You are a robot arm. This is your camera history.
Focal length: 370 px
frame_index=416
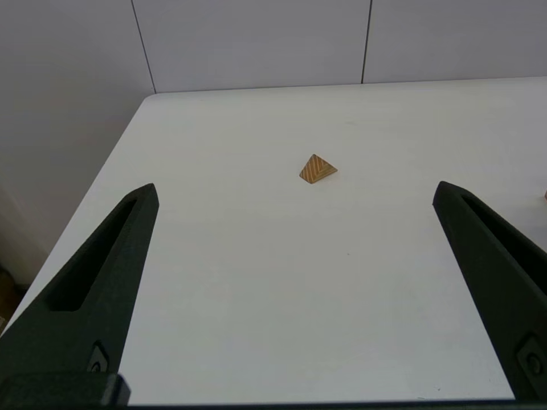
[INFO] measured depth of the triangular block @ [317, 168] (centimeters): 47.0
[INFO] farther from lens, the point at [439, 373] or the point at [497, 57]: point at [497, 57]
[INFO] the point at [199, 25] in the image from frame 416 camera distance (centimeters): 63.5
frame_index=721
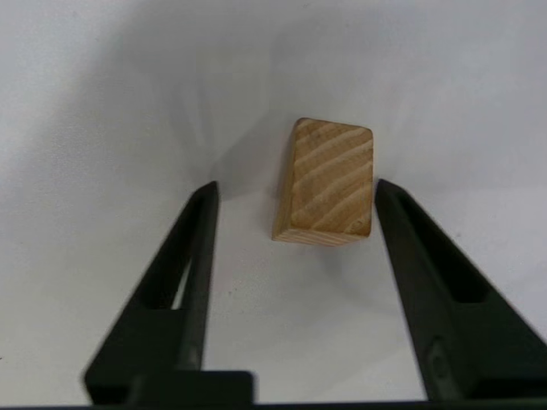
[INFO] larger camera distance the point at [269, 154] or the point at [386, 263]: point at [386, 263]
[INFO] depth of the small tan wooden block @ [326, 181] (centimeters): 11.2
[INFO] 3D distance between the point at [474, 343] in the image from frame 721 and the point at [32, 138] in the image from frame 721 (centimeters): 13.5
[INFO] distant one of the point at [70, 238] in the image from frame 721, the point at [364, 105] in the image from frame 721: point at [70, 238] in the image from frame 721
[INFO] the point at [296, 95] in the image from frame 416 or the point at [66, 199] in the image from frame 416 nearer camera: point at [296, 95] in the image from frame 416
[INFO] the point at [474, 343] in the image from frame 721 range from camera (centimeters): 7.6
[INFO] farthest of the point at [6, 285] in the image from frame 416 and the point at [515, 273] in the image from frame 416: point at [6, 285] in the image from frame 416
